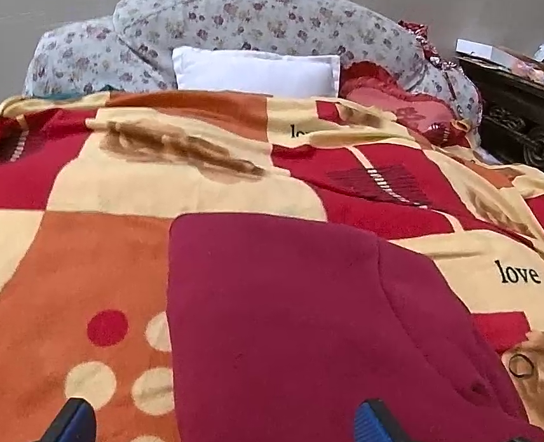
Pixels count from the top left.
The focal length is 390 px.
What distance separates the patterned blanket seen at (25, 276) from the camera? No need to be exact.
Its depth is about 0.25 m.
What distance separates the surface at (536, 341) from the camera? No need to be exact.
Its depth is about 0.27 m.
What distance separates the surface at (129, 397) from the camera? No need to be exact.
Its depth is about 0.20 m.
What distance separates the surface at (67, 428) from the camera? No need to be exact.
Its depth is about 0.08 m.
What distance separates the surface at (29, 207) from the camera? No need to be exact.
Its depth is about 0.32 m.
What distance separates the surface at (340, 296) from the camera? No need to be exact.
Its depth is about 0.21 m.
